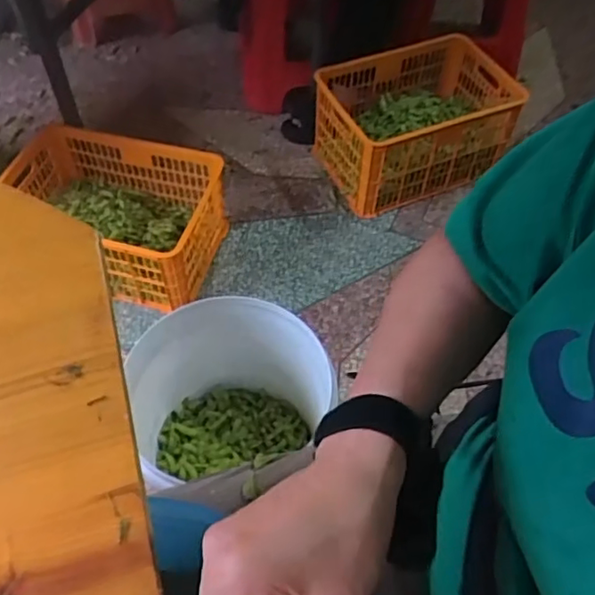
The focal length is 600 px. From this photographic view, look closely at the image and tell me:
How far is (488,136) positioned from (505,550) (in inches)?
51.23

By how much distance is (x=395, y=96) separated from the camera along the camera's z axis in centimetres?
160.6

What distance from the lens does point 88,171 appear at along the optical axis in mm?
1516

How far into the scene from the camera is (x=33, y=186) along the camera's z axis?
1.50 m

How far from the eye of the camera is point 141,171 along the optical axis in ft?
4.87

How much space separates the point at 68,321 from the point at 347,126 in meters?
1.14

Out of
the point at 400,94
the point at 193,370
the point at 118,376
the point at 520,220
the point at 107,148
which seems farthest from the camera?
the point at 400,94

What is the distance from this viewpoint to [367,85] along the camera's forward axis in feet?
5.03

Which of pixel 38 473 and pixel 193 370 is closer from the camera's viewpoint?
pixel 38 473

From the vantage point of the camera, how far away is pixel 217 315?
0.95 meters

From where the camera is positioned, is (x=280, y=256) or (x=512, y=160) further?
(x=280, y=256)

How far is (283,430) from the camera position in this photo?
1.05 metres

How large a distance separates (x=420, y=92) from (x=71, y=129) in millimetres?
909

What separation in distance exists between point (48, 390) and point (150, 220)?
3.522ft

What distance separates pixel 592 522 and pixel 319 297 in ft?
3.65

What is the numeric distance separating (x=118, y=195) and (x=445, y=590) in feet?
4.16

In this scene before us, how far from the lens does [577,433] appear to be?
285 millimetres

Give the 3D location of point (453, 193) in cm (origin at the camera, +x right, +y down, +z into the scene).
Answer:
(40.5, -26.9, 156.2)

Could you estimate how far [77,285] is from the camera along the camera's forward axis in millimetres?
439

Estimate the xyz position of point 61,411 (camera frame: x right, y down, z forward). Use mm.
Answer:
(-151, 73, 385)

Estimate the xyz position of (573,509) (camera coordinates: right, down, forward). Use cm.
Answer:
(13.3, 10.2, 29.0)

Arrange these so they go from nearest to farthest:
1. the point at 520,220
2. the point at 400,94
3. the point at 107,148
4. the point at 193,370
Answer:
the point at 520,220, the point at 193,370, the point at 107,148, the point at 400,94

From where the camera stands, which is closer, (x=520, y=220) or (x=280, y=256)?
(x=520, y=220)
